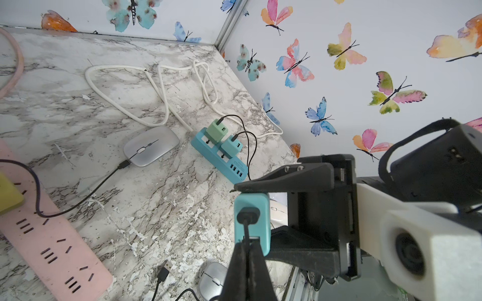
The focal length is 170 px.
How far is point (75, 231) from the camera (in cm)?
21.8
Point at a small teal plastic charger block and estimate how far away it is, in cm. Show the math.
Pixel: (231, 147)
Endpoints: (225, 153), (238, 139)
Apparent size = √((238 - 225)² + (153 - 139)²) = 19 px
True size ≈ 4.5 cm
Depth = focal length × true size / apparent size = 170 × 4.5 / 19 = 40.3 cm
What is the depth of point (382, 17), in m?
0.485
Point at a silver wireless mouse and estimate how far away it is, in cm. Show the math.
Pixel: (148, 146)
Endpoints: (128, 159), (172, 131)
Apparent size = √((172 - 128)² + (159 - 131)²) = 52 px
True size ≈ 10.3 cm
Depth = focal length × true size / apparent size = 170 × 10.3 / 52 = 33.7 cm
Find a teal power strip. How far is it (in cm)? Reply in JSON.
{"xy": [231, 167], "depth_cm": 42.5}
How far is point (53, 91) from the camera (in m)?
0.294
